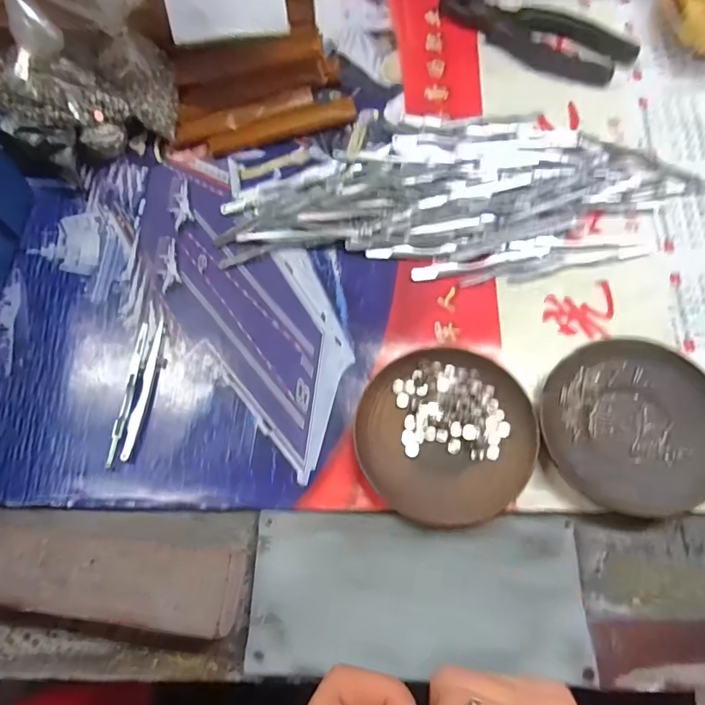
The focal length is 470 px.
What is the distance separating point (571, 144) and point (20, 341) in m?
0.450

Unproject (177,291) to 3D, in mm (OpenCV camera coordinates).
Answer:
(-134, -43, 369)

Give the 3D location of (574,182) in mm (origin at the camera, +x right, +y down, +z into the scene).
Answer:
(168, -124, 386)

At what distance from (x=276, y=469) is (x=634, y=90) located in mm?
428

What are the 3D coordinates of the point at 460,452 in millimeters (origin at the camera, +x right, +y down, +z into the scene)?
(70, 67, 301)

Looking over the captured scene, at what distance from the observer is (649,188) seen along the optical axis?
38.7 centimetres

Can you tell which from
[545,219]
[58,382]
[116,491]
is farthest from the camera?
[545,219]

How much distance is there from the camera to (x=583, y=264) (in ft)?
1.196

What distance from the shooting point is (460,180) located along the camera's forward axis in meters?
0.381

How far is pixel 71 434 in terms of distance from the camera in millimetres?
323

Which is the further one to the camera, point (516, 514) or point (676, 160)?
point (676, 160)

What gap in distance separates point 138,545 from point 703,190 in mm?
477

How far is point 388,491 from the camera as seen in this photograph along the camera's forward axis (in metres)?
0.288

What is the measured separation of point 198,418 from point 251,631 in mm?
143

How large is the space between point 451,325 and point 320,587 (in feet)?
0.661

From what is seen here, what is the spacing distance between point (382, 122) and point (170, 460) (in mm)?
322

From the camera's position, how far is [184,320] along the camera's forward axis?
357 mm

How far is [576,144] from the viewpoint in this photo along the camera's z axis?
40.4cm

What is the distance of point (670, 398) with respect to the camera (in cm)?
31.2

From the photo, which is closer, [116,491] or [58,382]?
[116,491]

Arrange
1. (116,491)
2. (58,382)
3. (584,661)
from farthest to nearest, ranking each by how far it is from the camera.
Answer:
(58,382) → (116,491) → (584,661)

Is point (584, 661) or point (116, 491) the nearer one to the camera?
point (584, 661)

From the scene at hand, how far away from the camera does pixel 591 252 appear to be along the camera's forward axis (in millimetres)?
367
